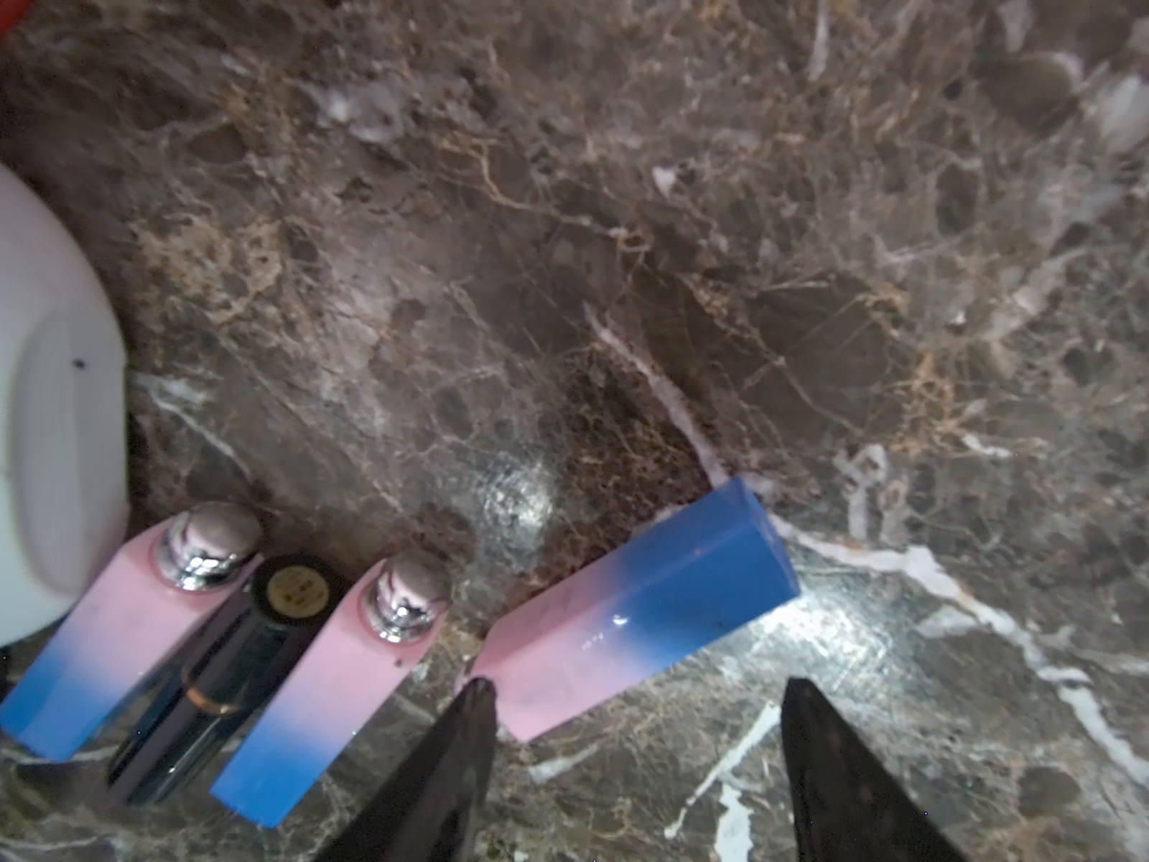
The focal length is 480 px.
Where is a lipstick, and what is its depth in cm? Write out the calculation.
Location: (235, 659)
Opposite edges: (182, 645), (251, 712)
Span in pixels = sqrt((251 - 182)**2 + (712 - 645)**2) = 96 px
Physical span ~ 2.1 cm
Depth = focal length * physical span / span in pixels = 480 * 2.1 / 96 = 10.5 cm
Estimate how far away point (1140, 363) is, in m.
0.092
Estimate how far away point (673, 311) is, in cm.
9.5
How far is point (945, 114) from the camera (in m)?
0.082
